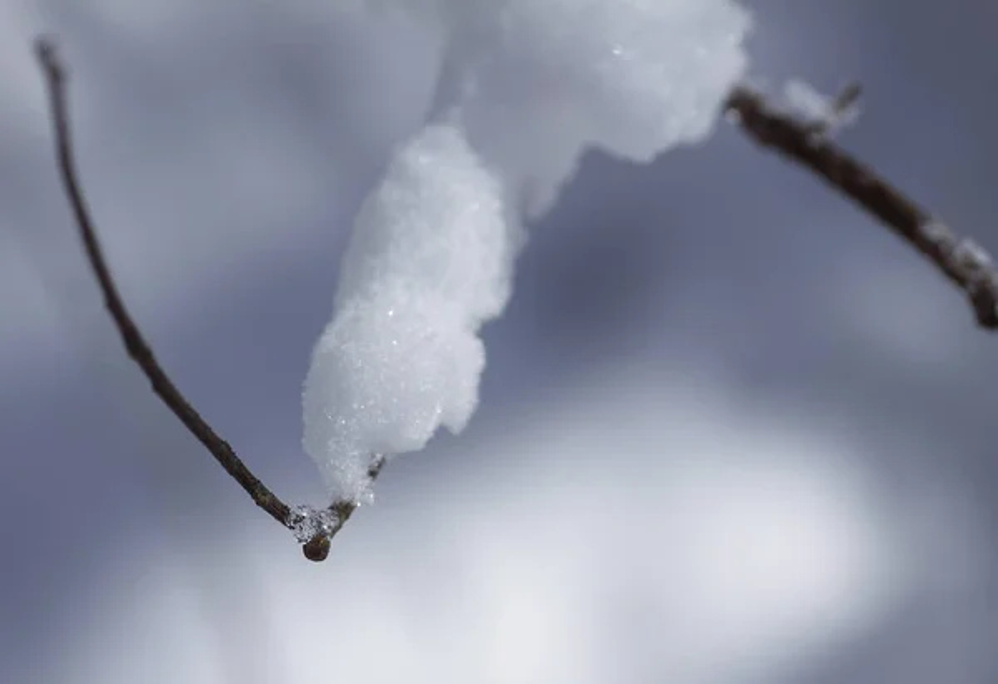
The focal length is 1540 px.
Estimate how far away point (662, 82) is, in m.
0.174
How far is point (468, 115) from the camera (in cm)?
17.7
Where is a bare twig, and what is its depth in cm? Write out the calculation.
Pixel: (140, 343)
Edge pixels: (35, 44), (310, 558)
Span in pixels = √((310 − 35)² + (558 − 44)²) = 583 px
True span ≈ 5.3 cm
Depth = focal length × true span ÷ span in pixels = 1540 × 5.3 ÷ 583 = 14.0 cm
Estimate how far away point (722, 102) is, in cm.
17.6
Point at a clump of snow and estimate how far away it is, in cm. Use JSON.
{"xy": [824, 105], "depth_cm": 17.5}
